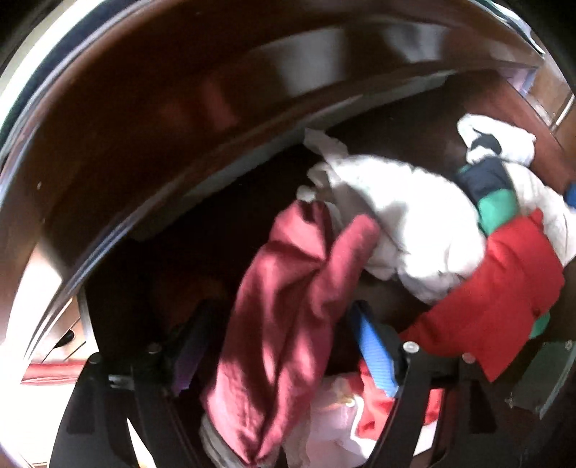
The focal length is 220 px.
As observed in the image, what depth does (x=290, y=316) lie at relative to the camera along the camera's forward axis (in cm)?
9.7

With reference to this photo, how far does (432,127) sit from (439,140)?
18 millimetres

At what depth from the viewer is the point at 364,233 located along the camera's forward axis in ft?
0.33

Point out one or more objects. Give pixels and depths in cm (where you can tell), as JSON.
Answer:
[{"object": "maroon garment", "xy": [288, 306], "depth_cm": 9.8}, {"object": "bright red roll", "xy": [504, 288]}]

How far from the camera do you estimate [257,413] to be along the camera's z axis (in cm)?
7.6

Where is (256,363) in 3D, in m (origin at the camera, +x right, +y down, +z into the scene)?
(-0.011, 0.051, 0.087)

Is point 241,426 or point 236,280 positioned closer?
point 241,426

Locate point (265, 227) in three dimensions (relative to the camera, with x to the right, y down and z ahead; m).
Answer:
(-0.013, -0.014, 0.166)

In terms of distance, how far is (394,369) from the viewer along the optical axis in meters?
0.06

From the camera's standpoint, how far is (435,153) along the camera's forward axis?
0.16m

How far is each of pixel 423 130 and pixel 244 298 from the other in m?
0.22

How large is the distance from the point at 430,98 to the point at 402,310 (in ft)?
0.79

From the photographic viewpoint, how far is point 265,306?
0.10m

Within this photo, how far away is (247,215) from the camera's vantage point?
0.17 m

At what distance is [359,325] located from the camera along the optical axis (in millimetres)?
99

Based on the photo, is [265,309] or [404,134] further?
[404,134]

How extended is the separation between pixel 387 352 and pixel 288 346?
0.140ft

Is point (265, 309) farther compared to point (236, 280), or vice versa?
point (236, 280)
